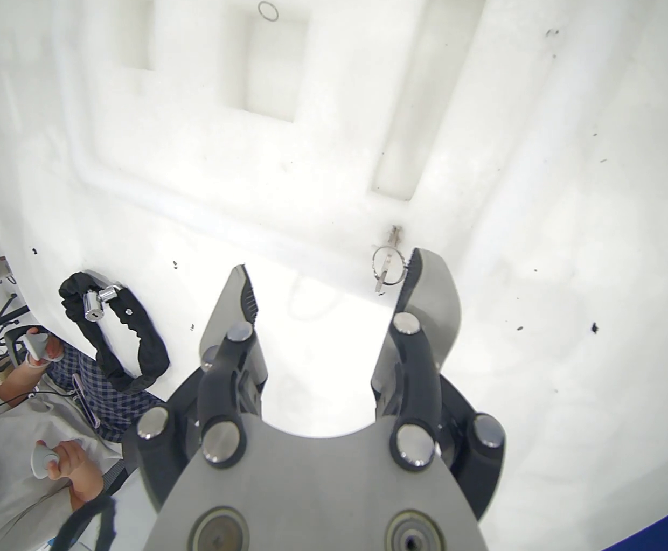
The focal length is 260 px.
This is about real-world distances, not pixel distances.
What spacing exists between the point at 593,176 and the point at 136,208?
35.6 centimetres

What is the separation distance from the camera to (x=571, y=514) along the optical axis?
0.241 metres

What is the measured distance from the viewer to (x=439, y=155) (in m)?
0.119

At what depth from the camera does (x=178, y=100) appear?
0.491 ft

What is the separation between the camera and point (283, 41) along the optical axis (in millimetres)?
120

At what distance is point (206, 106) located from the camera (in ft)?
0.479

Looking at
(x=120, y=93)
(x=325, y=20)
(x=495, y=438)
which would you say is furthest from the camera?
(x=120, y=93)

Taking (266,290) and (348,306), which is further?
(266,290)

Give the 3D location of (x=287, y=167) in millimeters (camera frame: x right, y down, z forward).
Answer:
(-28, -63, 147)

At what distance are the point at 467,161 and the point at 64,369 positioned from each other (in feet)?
3.252

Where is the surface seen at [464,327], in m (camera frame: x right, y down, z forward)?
(0.095, 0.038, 0.190)

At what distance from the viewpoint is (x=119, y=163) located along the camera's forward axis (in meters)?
0.182

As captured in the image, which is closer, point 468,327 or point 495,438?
point 495,438

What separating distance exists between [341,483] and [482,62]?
5.94 inches

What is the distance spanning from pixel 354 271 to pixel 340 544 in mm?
126

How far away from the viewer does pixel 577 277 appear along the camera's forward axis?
0.150m

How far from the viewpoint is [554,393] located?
190mm

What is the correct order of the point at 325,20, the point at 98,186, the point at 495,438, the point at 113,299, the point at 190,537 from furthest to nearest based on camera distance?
the point at 113,299
the point at 98,186
the point at 325,20
the point at 495,438
the point at 190,537

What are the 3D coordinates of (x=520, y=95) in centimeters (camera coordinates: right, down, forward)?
(7.6, -7.4, 9.8)

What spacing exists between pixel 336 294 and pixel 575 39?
19.1 cm

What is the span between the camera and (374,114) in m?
0.121

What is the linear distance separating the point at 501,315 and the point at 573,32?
0.154m

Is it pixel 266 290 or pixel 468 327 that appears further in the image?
pixel 266 290
